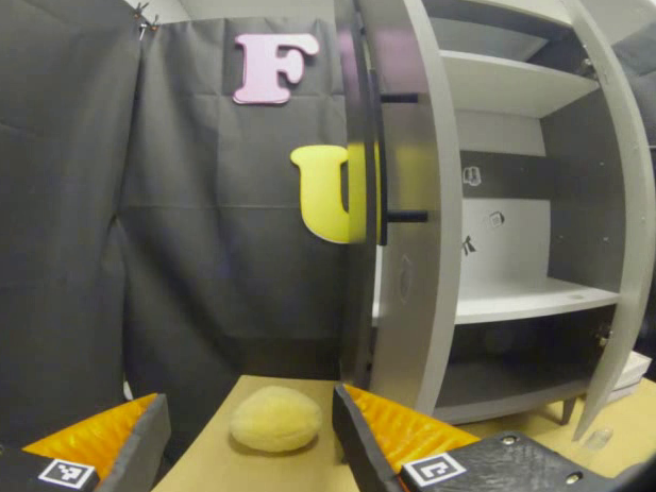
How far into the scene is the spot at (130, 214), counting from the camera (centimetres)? Approximately 89cm.
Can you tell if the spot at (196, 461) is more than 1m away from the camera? No.
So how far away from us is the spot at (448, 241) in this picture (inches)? Approximately 8in.
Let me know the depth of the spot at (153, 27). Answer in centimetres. Approximately 92cm.
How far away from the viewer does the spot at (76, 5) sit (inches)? Approximately 22in.
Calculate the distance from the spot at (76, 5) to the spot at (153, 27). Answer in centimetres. Approximately 40cm.
